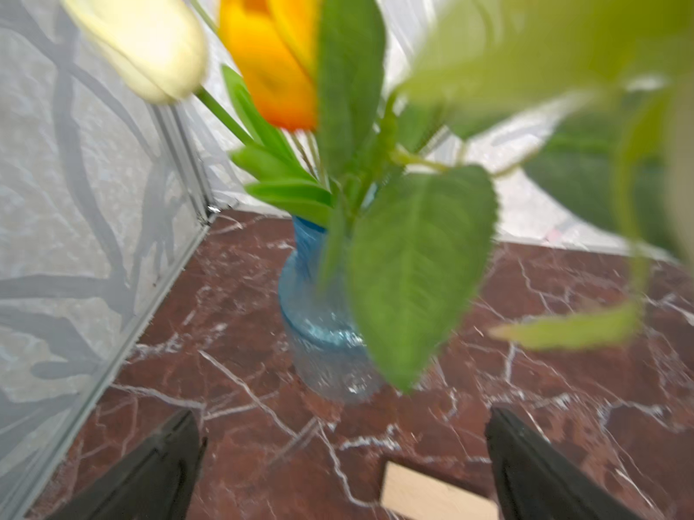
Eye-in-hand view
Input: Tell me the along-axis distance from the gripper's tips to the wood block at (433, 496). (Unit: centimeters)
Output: about 6.9 cm
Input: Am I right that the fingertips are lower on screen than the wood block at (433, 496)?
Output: no
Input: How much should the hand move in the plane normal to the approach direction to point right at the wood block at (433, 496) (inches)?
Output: 3.0 in right, then 7.3 in down
